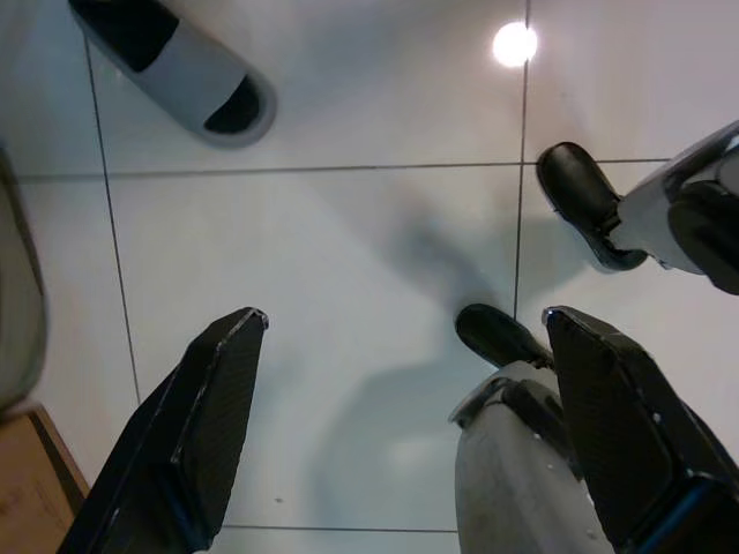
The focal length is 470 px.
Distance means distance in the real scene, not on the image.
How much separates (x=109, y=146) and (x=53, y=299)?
0.748 feet

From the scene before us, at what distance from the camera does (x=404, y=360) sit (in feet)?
2.08

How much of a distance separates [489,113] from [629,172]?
186mm

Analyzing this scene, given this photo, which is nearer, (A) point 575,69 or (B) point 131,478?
(B) point 131,478

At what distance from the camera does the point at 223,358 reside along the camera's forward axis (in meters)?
0.08

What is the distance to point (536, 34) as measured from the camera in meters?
0.55

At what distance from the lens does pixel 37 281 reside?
2.112 ft

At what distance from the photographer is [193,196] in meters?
0.62

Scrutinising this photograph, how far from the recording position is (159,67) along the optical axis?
519 millimetres

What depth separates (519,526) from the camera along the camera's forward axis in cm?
18.0

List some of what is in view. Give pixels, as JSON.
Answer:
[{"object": "grey slipper", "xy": [191, 70]}]

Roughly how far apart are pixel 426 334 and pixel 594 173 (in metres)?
0.28

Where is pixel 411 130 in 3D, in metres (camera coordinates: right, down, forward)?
(0.046, -0.176, 0.571)

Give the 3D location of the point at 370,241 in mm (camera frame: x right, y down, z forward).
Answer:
(-4, -43, 605)

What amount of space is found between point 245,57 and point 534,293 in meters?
0.47

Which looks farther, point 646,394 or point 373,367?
point 373,367

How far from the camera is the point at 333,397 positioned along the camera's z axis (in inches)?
25.54
